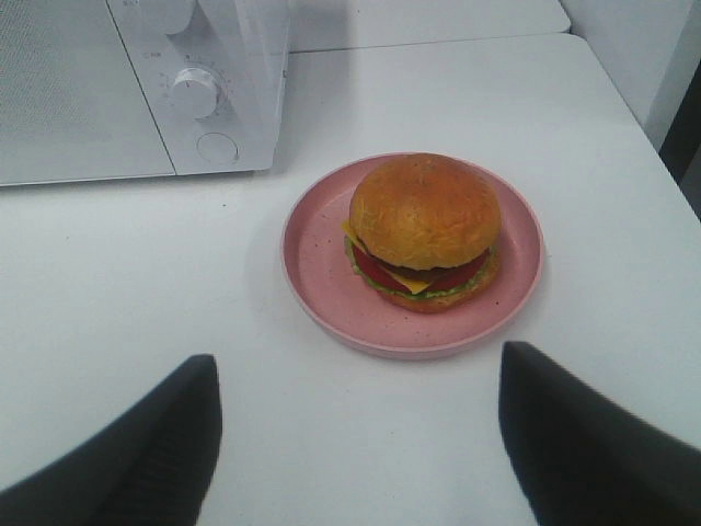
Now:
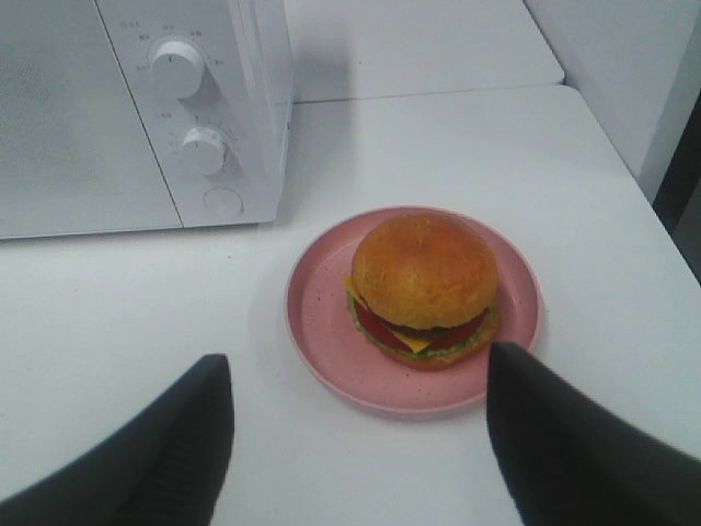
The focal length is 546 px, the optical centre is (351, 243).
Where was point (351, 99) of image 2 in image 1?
[348, 48]
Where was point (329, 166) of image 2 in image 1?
[326, 115]
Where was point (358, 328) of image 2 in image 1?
[356, 272]
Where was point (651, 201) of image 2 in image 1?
[657, 148]
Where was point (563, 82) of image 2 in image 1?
[569, 31]
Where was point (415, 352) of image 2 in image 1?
[414, 293]
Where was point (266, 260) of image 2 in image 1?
[263, 208]
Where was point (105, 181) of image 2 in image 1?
[96, 126]
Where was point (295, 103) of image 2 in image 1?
[291, 52]
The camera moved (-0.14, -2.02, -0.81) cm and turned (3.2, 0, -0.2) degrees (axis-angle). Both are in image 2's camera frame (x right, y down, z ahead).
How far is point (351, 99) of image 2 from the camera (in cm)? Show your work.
Match in image 1: (348, 48)
Lens distortion: small
With the camera's turn undone = (348, 48) rotated by (-3.2, 0, 0.2) degrees = (349, 82)
Disparity in y = 82 - 99 = -17 px
Pixels from centre = 82 - 243 = -161 px
Depth = (focal length × move down - pixels from centre × move ahead) / disparity = (546 × (-2.02) - (-161) × (-0.81)) / (-17) = (-1102.92 - 130.41) / (-17) = -1233.33 / (-17) = 72.5 cm
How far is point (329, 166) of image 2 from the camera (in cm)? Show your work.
Match in image 1: (326, 115)
Lens distortion: small
With the camera's turn undone = (326, 115) rotated by (-3.2, 0, 0.2) degrees = (327, 147)
Disparity in y = 147 - 166 = -19 px
Pixels from centre = 147 - 243 = -96 px
Depth = (focal length × move down - pixels from centre × move ahead) / disparity = (546 × (-2.02) - (-96) × (-0.81)) / (-19) = (-1102.92 - 77.76) / (-19) = -1180.68 / (-19) = 62.1 cm
